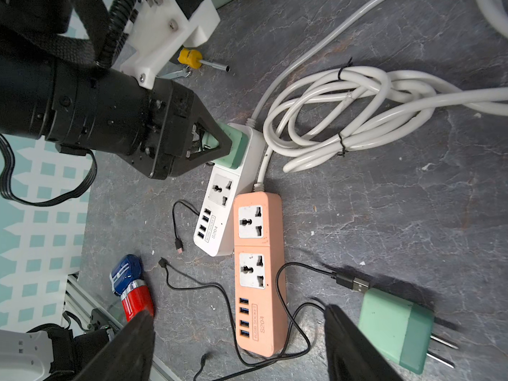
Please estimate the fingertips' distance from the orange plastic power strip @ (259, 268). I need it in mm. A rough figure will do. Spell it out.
One hundred seventy millimetres
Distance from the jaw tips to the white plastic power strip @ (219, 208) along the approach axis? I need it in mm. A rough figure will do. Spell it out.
Two hundred three millimetres
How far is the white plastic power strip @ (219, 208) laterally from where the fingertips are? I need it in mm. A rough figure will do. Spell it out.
Twenty-three millimetres left
